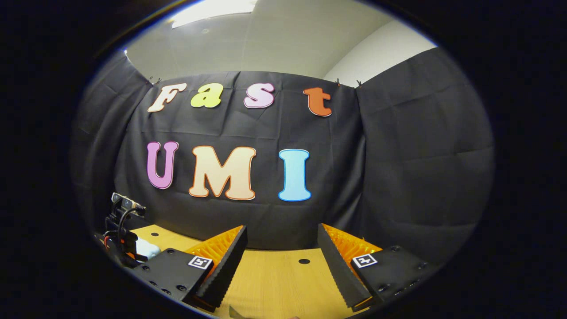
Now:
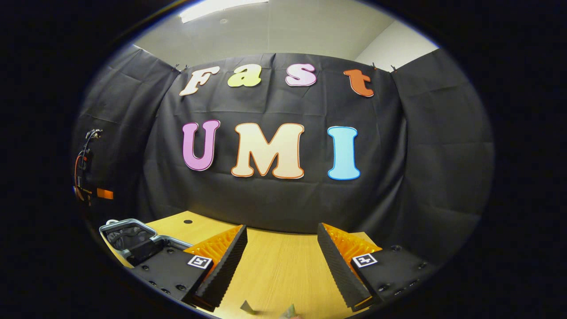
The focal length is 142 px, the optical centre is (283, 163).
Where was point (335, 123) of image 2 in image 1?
[287, 146]
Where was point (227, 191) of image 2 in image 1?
[186, 209]
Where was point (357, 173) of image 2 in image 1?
[307, 195]
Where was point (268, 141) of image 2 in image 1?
[222, 164]
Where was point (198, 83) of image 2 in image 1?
[165, 100]
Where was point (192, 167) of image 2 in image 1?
[155, 185]
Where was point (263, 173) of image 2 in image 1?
[217, 194]
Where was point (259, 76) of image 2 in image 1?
[220, 97]
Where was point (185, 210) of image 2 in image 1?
[152, 223]
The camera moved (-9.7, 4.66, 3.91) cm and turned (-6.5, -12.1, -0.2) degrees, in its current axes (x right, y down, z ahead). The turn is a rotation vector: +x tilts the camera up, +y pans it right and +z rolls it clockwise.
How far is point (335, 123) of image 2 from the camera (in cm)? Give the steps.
Same point in image 1: (287, 146)
Lens distortion: too large to triangulate
Depth by eye ≈ 70.8 cm
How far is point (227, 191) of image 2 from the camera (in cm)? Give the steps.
Same point in image 1: (186, 209)
Lens distortion: too large to triangulate
Depth by eye ≈ 70.8 cm
